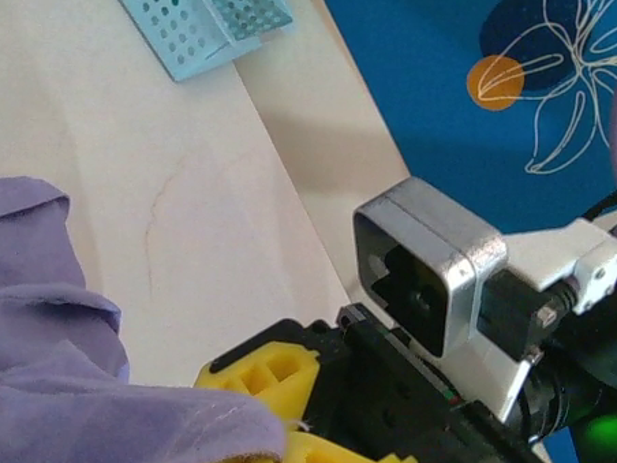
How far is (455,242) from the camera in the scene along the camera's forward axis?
146 mm

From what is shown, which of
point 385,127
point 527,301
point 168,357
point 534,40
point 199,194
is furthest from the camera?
point 385,127

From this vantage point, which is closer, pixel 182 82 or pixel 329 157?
pixel 182 82

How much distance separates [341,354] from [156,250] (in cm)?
28.7

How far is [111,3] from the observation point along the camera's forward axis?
525 mm

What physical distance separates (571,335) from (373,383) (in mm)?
83

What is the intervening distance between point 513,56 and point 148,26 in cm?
39.8

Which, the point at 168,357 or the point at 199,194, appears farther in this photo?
the point at 199,194

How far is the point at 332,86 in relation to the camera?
27.77 inches

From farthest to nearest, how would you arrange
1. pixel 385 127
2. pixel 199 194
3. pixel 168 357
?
pixel 385 127, pixel 199 194, pixel 168 357

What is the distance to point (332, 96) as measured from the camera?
708 mm

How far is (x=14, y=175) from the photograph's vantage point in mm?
353

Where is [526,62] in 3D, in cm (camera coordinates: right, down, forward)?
(24.0, -18.6, 61.9)

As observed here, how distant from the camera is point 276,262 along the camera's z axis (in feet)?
1.922

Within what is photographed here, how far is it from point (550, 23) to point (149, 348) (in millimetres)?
532

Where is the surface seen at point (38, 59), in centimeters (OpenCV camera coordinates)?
(-21.3, -13.6, 41.5)

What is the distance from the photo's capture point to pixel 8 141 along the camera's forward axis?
0.360 m

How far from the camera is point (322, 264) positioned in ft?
2.211

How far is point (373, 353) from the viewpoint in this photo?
0.610ft

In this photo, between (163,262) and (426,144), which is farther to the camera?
(426,144)

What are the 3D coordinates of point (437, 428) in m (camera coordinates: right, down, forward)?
(0.040, 0.061, 0.166)

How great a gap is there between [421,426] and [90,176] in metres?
0.333

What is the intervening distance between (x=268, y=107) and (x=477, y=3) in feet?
0.925
